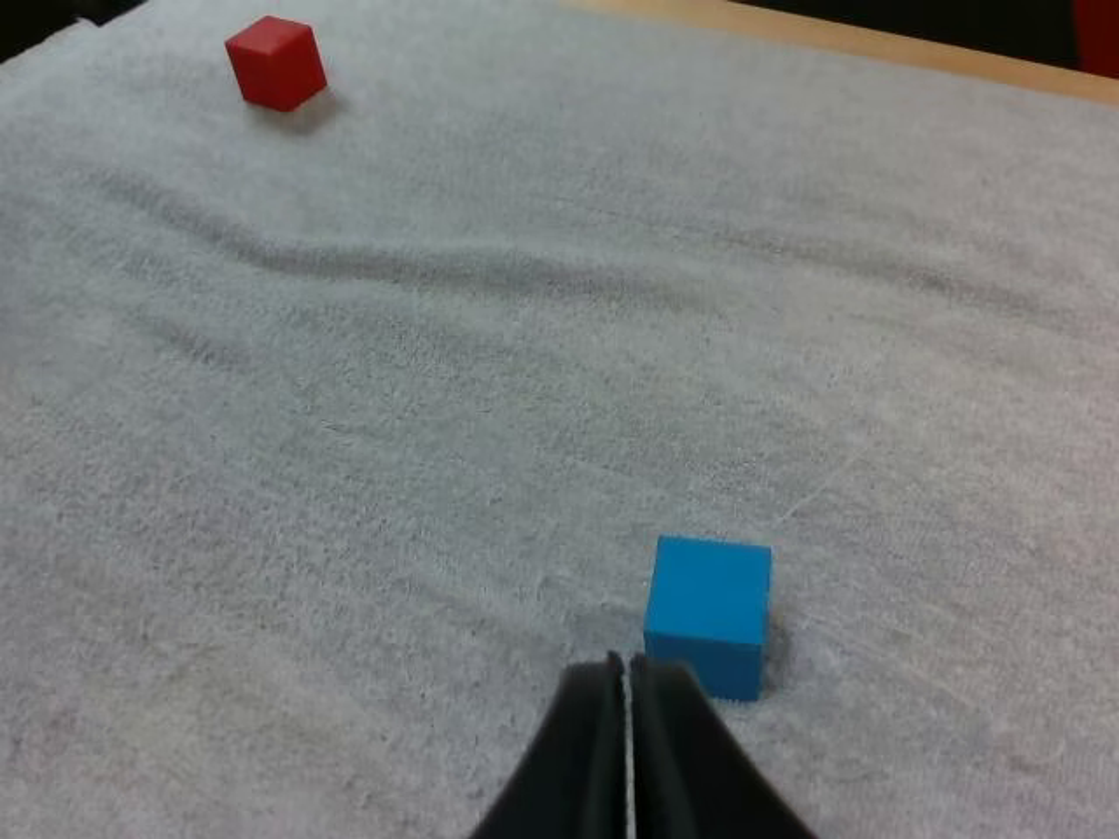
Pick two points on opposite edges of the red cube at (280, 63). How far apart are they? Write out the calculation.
Physical size: about 5.2 cm
Edges: (237, 78), (318, 50)
Apparent size = sqrt((318 - 237)^2 + (78 - 50)^2) = 86 px
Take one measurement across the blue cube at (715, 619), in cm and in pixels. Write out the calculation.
Physical size: about 4.1 cm
Edges: (645, 611), (768, 625)
Apparent size = sqrt((768 - 645)^2 + (625 - 611)^2) = 124 px
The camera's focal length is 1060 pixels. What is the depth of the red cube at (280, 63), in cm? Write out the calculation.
Depth = focal length * physical size / apparent size = 1060 * 5.2 / 86 = 64.1 cm
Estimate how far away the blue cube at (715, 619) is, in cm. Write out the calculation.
Depth = focal length * physical size / apparent size = 1060 * 4.1 / 124 = 35.0 cm
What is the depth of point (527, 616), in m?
0.396
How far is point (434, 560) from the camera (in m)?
0.417
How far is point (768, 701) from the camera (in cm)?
36.6
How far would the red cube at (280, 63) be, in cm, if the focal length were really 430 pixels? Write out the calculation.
Depth = focal length * physical size / apparent size = 430 * 5.2 / 86 = 26.0 cm
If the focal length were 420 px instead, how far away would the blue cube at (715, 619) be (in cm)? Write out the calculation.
Depth = focal length * physical size / apparent size = 420 * 4.1 / 124 = 13.9 cm
